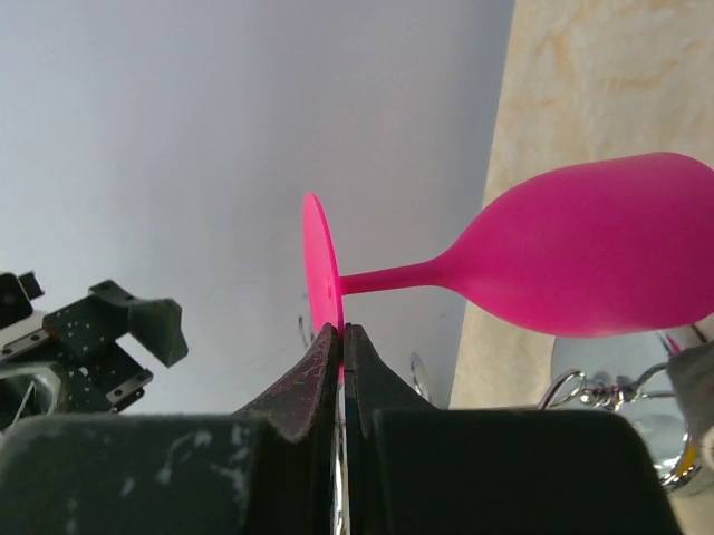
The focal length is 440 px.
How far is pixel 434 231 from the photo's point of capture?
0.620 m

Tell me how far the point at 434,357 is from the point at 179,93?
0.521m

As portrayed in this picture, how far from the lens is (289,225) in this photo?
1.896ft

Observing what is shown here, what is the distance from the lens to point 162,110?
498 millimetres

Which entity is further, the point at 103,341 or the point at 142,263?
the point at 142,263

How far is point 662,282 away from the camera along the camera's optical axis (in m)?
0.161

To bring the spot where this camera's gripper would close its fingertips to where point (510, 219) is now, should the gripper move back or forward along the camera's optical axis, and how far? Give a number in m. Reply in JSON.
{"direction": "forward", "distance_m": 0.024}

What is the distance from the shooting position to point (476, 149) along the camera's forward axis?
1.910 feet

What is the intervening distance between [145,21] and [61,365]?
363mm

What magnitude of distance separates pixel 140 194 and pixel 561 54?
0.481 m

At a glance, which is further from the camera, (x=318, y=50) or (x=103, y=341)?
(x=318, y=50)

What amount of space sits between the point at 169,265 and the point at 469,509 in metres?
0.594

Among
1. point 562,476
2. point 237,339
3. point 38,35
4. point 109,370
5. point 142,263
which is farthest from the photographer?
point 237,339

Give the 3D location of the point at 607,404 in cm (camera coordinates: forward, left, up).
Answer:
(31.7, -18.3, -9.7)

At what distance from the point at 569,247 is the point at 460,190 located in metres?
0.454

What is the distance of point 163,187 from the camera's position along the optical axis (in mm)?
529

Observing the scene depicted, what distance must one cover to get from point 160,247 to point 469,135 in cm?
42.6

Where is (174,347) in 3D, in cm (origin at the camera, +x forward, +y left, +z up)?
(34.7, 14.5, -6.1)

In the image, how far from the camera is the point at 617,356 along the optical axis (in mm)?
315

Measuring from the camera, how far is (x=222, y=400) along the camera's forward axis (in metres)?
0.662

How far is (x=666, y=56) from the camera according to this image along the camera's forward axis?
29.2 centimetres

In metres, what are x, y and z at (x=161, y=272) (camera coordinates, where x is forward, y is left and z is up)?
(0.568, 0.255, -0.002)

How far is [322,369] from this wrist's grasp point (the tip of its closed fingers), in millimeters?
50

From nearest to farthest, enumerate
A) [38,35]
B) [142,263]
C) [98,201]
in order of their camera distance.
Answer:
[38,35]
[98,201]
[142,263]

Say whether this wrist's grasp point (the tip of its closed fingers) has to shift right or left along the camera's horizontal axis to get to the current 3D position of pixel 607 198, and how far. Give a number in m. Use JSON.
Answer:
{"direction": "right", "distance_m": 0.100}

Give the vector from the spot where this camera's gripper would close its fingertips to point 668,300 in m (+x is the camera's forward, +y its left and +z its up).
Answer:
(0.014, -0.121, 0.009)

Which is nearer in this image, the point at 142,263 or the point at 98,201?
the point at 98,201
